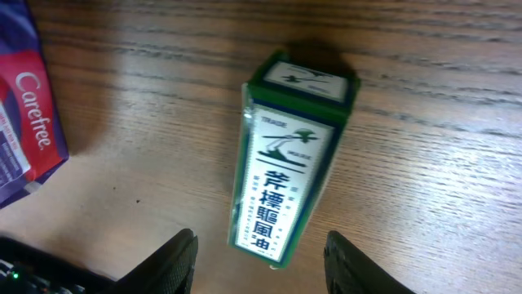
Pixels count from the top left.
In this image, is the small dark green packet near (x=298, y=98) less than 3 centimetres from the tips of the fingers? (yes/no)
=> No
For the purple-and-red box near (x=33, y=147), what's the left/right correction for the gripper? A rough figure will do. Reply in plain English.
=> To line the gripper up with the purple-and-red box, it needs to move 14 centimetres left.
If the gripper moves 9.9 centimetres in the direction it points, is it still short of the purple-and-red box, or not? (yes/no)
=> No
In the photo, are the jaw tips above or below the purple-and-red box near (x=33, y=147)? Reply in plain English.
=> In the photo, the jaw tips are below the purple-and-red box near (x=33, y=147).
